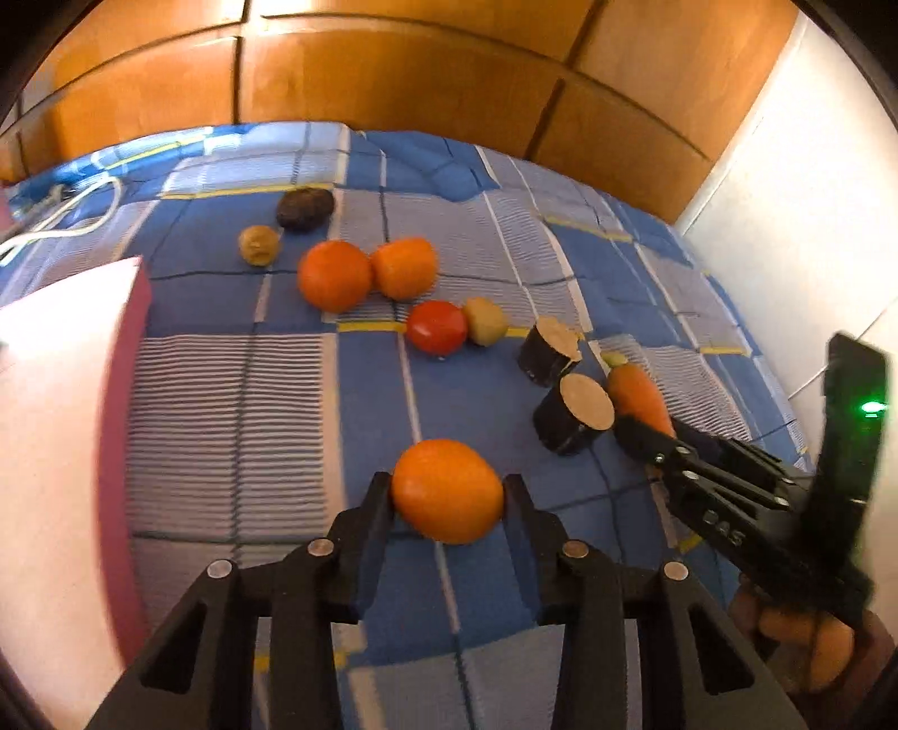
<question>Rebuilding this photo as paper cutout layers, should the orange fruit @ (447, 492) be placed in front of the red fruit @ (435, 325)? Return JSON.</question>
<answer>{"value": "yes"}</answer>
<question>If this image loads line by line from the top down, which of the orange fruit @ (447, 492) or the red fruit @ (435, 325) appears on screen first? Return JSON.</question>
<answer>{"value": "the red fruit"}</answer>
